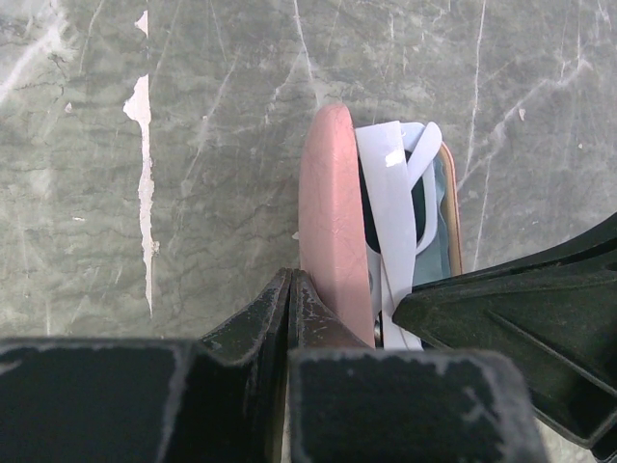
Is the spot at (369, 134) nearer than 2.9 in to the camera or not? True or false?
False
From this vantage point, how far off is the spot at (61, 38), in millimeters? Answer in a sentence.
The camera sees the spot at (61, 38) at a depth of 150 mm.
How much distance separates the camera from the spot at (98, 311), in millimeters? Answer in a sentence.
The spot at (98, 311) has a depth from the camera of 148 mm.
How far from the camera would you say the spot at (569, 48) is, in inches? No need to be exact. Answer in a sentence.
Along the camera's viewing axis, the spot at (569, 48) is 12 in out.
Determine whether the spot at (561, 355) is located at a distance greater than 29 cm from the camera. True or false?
False
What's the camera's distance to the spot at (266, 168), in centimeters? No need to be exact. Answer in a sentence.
The range from the camera to the spot at (266, 168) is 18 cm.
